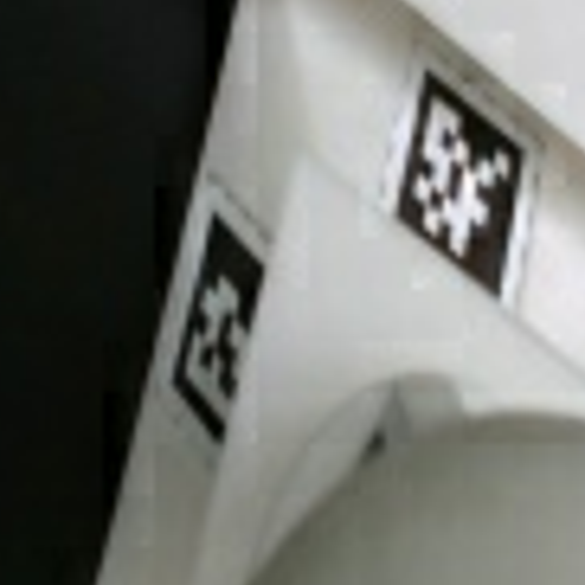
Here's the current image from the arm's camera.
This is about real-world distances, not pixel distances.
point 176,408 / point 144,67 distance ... 36 millimetres.
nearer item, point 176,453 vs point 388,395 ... Point 388,395.
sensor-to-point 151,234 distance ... 198 millimetres.
